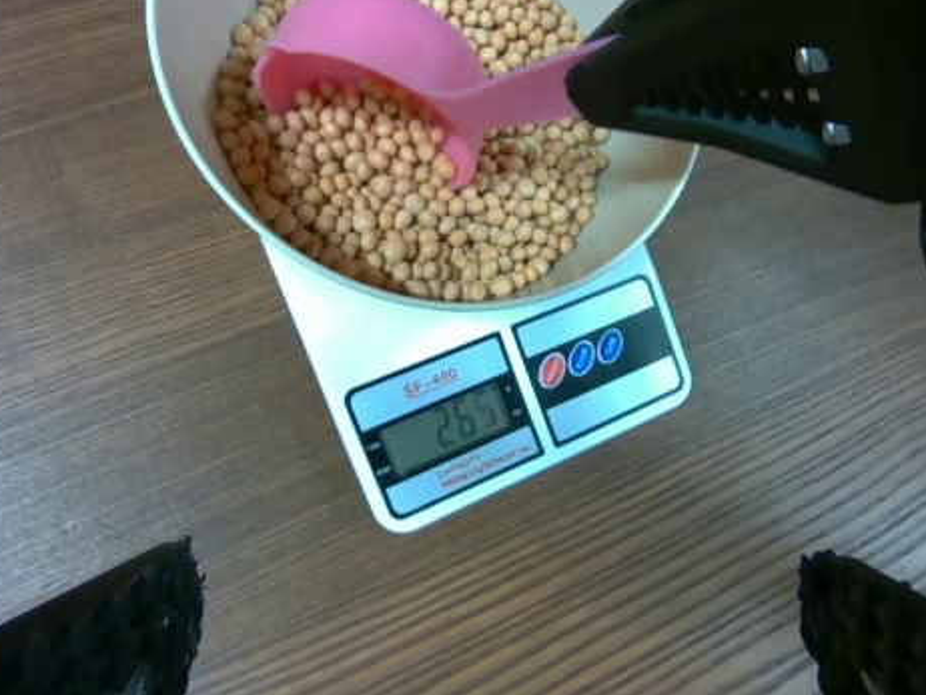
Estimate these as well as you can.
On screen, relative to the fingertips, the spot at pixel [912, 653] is lower.
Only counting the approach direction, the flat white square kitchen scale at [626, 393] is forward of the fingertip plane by 179 millimeters.
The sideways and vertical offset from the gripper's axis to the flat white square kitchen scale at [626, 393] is 48 millimeters right and 70 millimeters down.
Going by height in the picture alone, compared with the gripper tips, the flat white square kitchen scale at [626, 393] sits higher.
